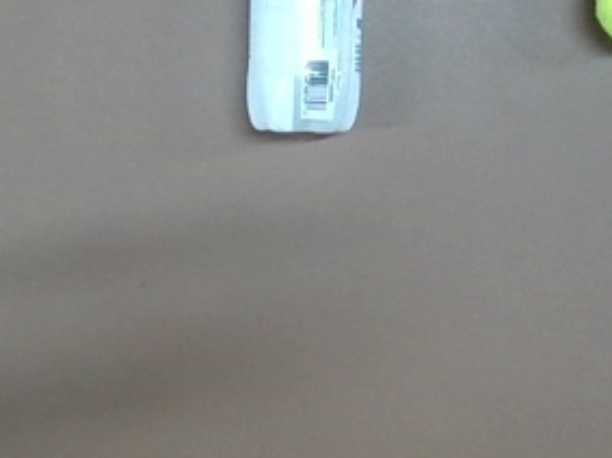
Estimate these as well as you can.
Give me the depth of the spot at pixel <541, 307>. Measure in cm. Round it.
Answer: 64 cm
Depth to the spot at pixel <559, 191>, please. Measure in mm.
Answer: 624 mm
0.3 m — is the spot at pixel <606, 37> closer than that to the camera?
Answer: no
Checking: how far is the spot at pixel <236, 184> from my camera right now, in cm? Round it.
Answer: 61 cm
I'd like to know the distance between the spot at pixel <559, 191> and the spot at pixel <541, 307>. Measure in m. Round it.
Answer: 0.09 m
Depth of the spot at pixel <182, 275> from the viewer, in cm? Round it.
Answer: 62 cm
